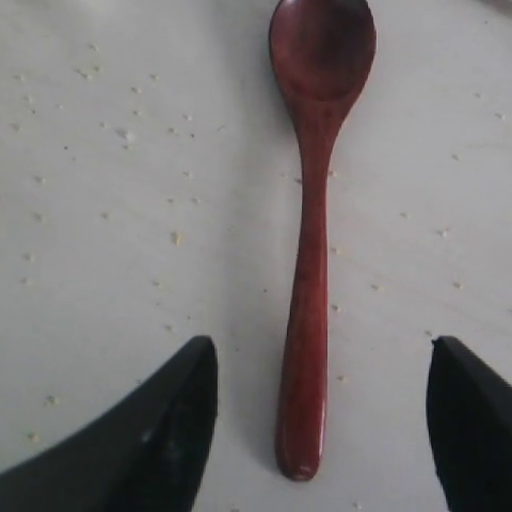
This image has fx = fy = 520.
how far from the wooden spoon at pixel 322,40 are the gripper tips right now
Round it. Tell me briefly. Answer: From the end effector fingertips to the wooden spoon at pixel 322,40 it is 14 centimeters.
